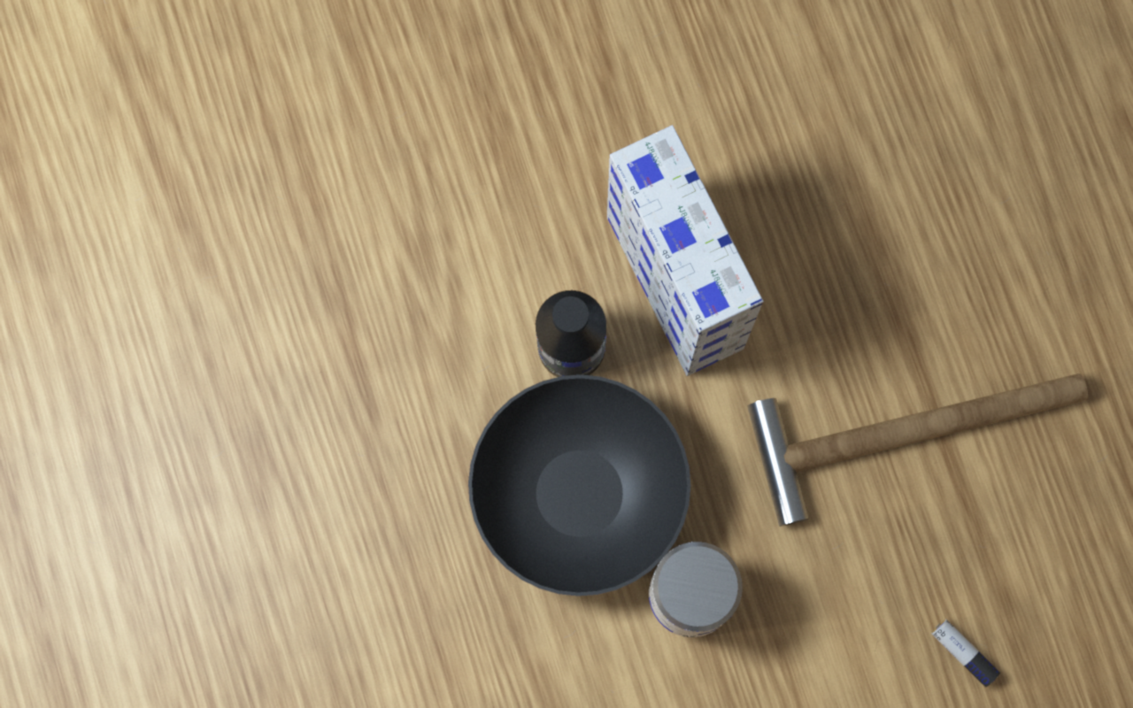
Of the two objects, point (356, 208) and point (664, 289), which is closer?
point (664, 289)

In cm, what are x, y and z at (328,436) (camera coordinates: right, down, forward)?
(-21.2, 7.4, 185.9)

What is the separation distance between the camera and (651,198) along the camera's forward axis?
167.9cm

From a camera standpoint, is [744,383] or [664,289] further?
[744,383]

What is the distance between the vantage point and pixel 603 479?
1846 millimetres

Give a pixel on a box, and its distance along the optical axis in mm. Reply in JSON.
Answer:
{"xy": [681, 250], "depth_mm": 1671}

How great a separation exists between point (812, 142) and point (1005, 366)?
268 mm

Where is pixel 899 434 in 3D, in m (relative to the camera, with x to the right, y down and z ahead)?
(0.292, 0.071, 1.830)

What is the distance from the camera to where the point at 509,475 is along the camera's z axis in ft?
6.019

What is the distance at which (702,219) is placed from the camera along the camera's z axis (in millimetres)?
1675

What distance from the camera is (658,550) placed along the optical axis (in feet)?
5.860

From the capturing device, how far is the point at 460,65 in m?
1.920

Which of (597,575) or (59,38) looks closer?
(597,575)

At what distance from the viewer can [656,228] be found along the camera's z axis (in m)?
1.674

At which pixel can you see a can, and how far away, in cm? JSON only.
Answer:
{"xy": [695, 589], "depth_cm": 172.2}

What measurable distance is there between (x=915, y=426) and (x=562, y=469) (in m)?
0.313

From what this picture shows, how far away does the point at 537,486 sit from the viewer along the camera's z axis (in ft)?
6.053

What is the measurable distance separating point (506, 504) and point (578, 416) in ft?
0.327

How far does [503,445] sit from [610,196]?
23.7cm
